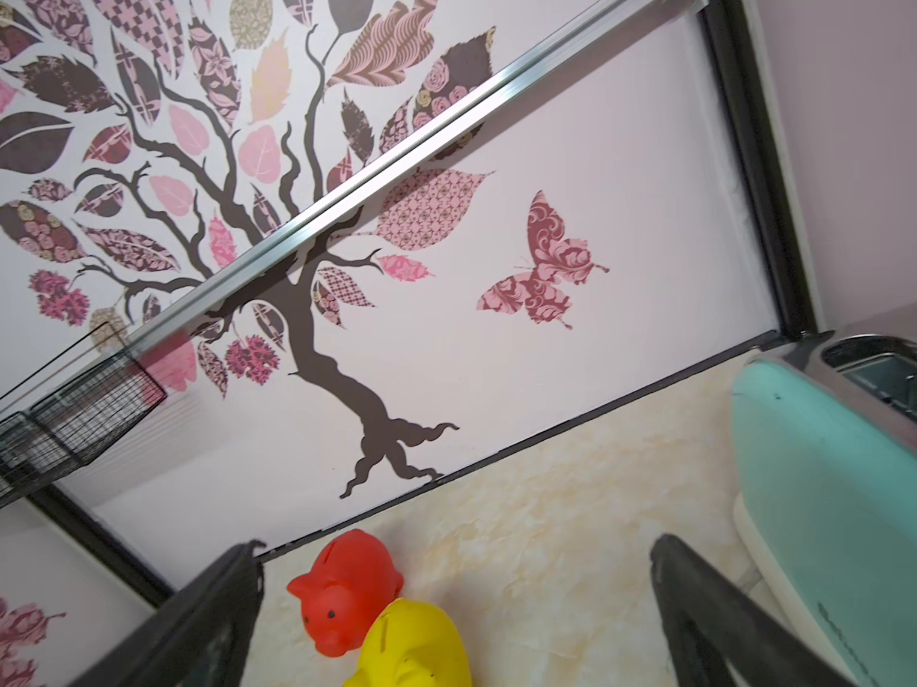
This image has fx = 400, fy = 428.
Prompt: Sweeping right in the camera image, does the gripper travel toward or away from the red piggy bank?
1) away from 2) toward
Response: 1

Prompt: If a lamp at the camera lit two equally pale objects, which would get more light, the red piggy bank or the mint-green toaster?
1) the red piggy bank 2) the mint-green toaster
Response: 2

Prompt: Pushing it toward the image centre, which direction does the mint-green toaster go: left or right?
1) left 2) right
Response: 1

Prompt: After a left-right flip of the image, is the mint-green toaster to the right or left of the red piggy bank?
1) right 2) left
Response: 2

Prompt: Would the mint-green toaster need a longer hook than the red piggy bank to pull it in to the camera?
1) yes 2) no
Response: 2

